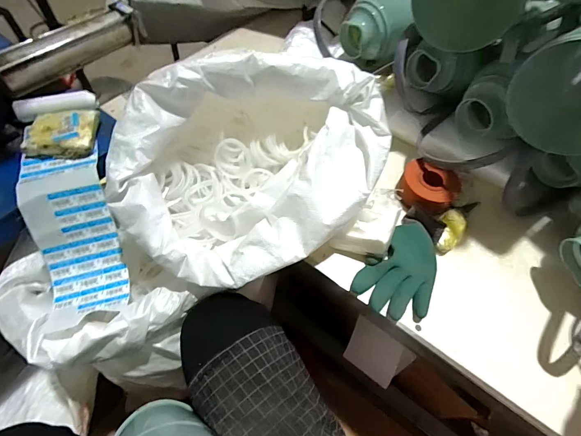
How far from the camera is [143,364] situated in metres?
0.533

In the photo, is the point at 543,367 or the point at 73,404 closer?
the point at 543,367

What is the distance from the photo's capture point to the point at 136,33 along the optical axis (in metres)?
0.648

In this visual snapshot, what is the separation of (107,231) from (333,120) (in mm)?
407

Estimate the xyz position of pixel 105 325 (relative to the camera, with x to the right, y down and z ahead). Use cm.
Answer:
(-27.4, 15.8, 47.4)

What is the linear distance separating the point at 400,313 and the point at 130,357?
16.88 inches

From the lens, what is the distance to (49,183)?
1.647 ft

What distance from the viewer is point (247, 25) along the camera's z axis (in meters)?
0.922

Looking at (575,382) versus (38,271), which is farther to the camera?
(38,271)

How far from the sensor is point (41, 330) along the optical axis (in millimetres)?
462

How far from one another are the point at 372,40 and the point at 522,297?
0.536 metres

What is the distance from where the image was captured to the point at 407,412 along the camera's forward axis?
0.822 metres

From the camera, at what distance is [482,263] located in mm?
543

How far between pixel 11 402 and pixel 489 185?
1068 mm

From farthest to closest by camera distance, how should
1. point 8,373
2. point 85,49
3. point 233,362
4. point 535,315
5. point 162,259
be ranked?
point 8,373 > point 85,49 > point 535,315 > point 162,259 > point 233,362

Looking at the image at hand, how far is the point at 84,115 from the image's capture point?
1.765ft

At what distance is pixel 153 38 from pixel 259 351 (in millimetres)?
899

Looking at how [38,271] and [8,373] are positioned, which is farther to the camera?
[8,373]

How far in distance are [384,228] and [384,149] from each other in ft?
0.410

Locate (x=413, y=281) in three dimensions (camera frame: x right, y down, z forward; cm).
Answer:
(18.6, 9.6, 48.8)

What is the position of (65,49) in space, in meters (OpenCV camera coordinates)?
(-0.416, -0.311, 0.594)

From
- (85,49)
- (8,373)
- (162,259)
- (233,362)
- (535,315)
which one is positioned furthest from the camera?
(8,373)

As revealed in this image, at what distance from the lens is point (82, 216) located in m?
0.507
